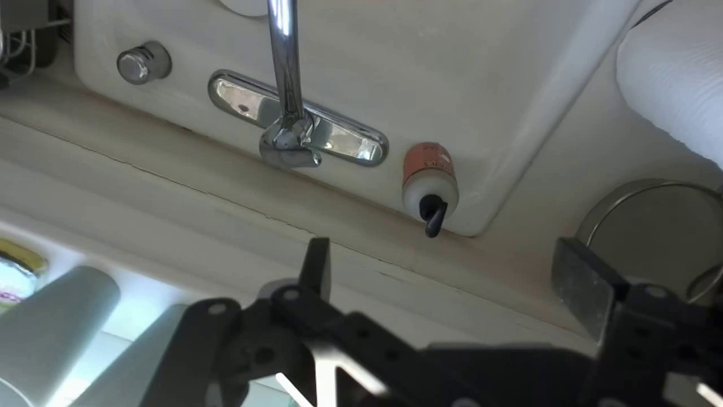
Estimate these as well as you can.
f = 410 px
From the camera's viewpoint, the closer of the spot at (692,319) and the orange-labelled soap pump located at (432,170) is the spot at (692,319).
A string stretched from the orange-labelled soap pump located at (432,170) to the spot at (680,40) would measure 26.1 centimetres.
Of the spot at (680,40) and the spot at (65,181), the one nearer the lens is the spot at (680,40).
